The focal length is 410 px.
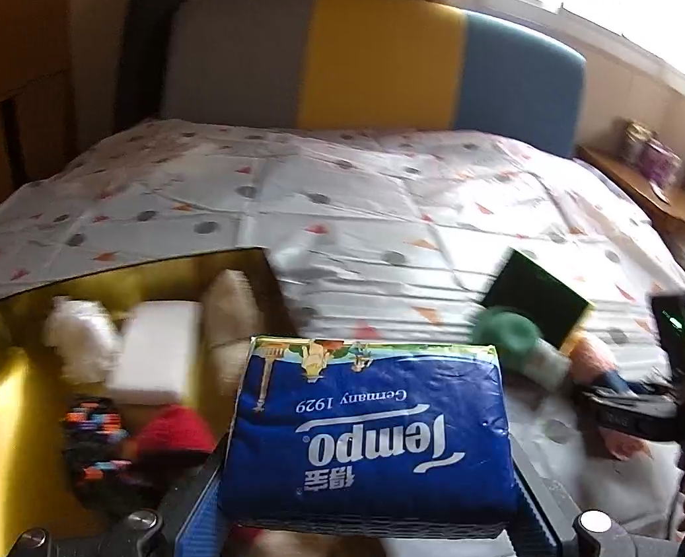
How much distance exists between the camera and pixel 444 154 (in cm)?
79.6

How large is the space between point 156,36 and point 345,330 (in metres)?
1.045

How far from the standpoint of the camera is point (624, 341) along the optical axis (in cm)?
38.5

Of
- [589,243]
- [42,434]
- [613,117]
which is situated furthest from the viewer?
[613,117]

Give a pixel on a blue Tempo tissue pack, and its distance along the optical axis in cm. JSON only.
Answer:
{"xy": [370, 429], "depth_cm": 9.0}

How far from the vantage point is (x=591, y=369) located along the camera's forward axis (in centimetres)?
30.1

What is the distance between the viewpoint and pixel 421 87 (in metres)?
0.912

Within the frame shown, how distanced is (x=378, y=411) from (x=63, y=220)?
563 mm

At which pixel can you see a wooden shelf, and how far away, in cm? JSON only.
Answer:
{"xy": [667, 204], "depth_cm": 87.7}

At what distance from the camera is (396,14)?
0.849 metres

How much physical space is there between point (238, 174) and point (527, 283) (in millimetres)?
432

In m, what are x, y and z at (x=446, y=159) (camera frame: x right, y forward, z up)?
(0.204, 0.778, 0.244)

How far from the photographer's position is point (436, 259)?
460mm

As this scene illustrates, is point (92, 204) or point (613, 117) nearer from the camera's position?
point (92, 204)

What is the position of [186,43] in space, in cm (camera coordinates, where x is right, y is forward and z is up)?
(-40.7, 87.4, 62.0)

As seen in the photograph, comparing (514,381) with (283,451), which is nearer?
(283,451)

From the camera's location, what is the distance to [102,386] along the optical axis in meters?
0.254

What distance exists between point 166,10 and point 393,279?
3.421 ft

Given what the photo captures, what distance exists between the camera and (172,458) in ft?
0.622
